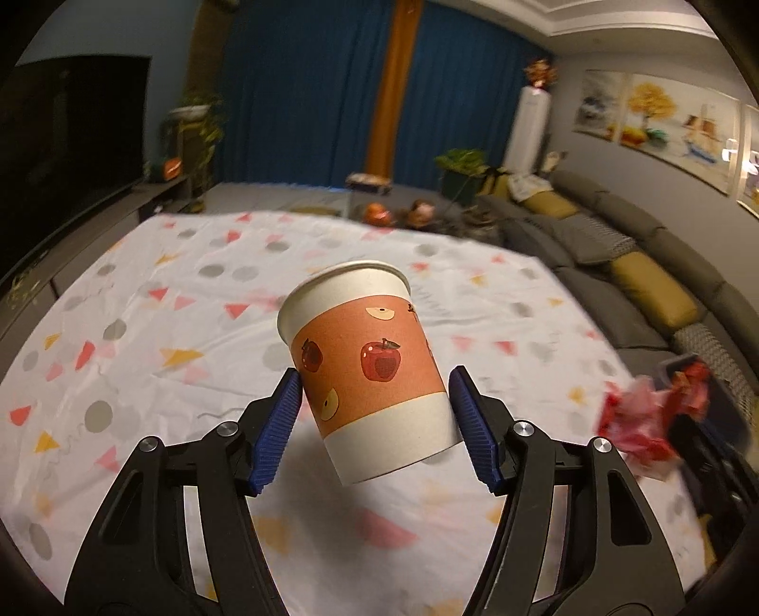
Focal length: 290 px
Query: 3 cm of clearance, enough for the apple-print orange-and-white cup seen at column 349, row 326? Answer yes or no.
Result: no
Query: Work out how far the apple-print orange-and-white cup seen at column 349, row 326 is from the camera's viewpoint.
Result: around 10.2 cm
